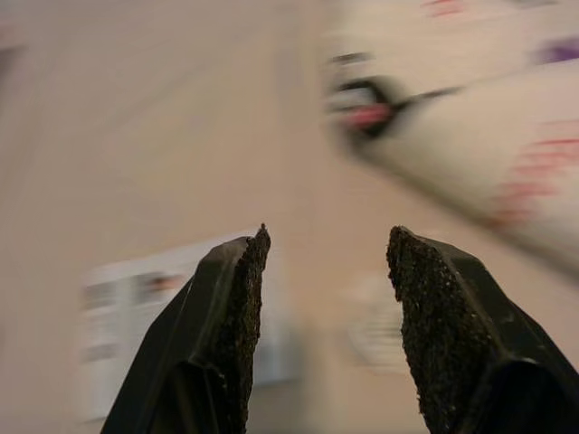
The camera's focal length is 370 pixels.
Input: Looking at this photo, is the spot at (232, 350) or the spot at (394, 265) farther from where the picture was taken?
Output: the spot at (394, 265)
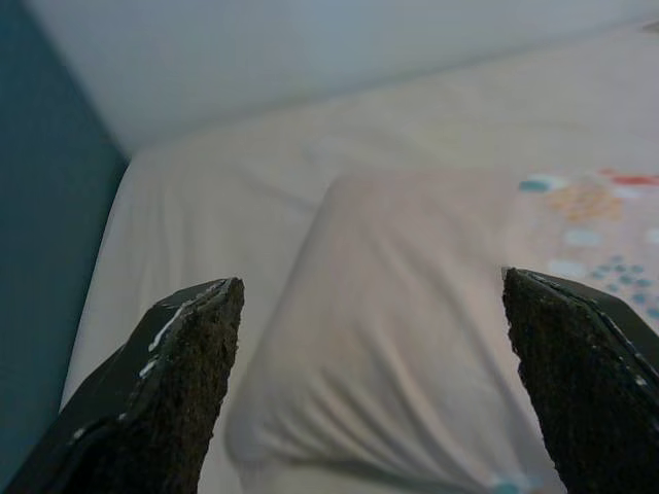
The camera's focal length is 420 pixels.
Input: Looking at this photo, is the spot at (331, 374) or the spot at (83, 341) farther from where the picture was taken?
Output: the spot at (83, 341)
